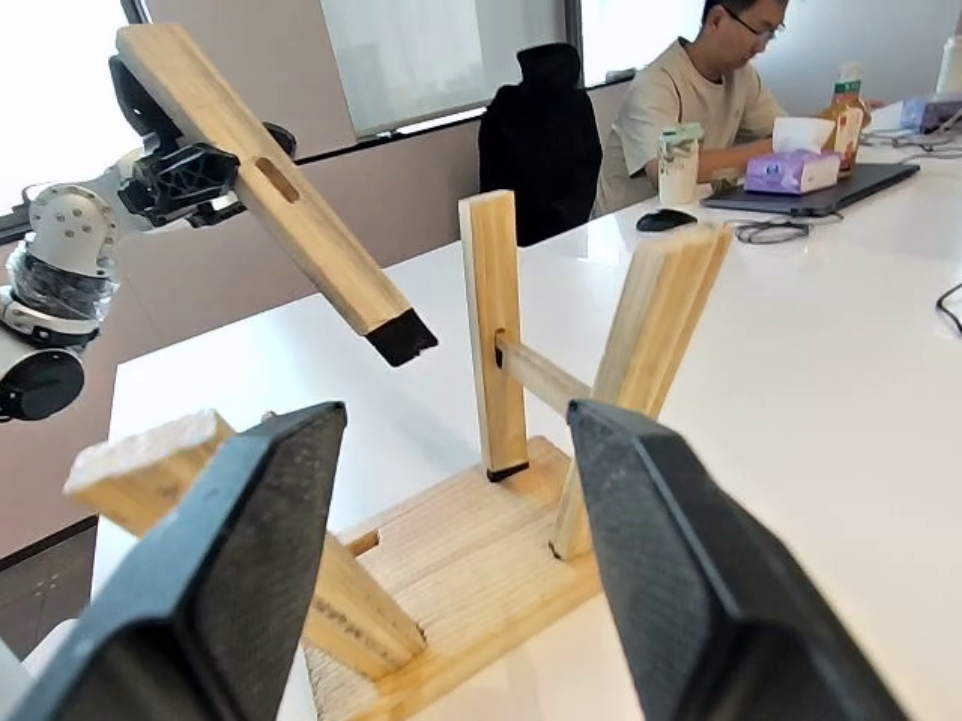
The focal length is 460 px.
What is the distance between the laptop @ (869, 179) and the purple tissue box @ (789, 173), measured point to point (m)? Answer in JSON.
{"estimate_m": 0.138}
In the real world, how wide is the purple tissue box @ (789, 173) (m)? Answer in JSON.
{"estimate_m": 0.072}
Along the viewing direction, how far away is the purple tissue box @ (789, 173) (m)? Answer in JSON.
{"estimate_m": 0.813}
